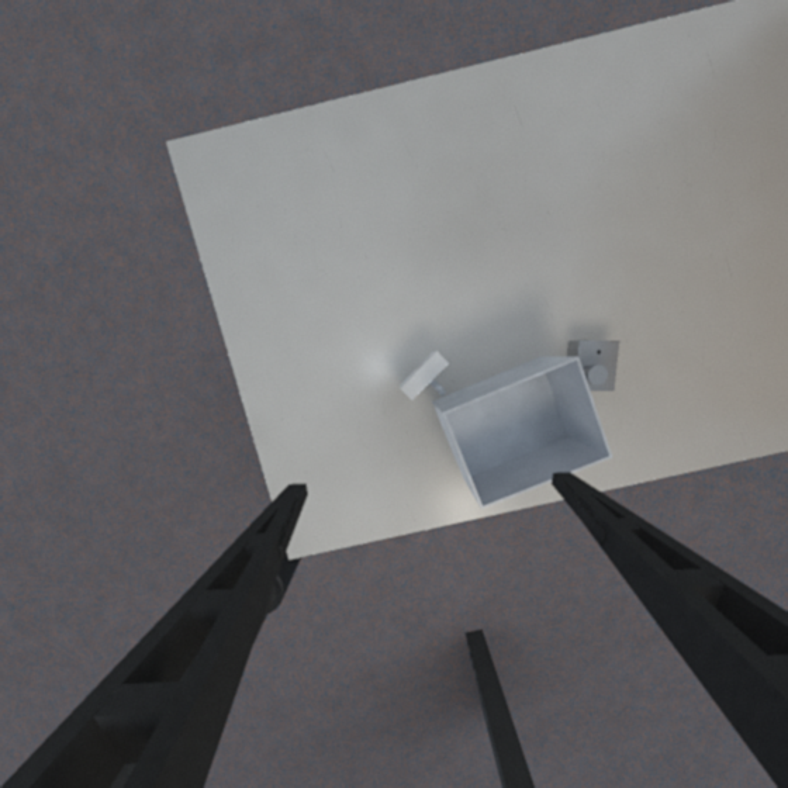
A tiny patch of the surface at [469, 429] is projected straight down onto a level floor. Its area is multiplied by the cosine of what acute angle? about 0 degrees
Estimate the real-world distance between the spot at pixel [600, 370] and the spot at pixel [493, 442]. about 17.6 centimetres
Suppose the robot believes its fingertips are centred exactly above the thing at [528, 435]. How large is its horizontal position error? about 17.0 centimetres
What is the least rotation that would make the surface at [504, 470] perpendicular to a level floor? about 1 degree
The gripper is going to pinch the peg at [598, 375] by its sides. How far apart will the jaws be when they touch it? about 2.7 centimetres
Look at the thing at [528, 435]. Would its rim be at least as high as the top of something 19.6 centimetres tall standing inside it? no
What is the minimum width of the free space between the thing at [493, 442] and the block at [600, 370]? about 1.7 centimetres
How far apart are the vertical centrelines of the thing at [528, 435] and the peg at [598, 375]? about 13.4 centimetres
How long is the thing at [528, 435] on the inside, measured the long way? about 17.1 centimetres
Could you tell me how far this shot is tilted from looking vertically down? about 7 degrees
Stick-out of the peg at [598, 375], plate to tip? about 1.8 centimetres
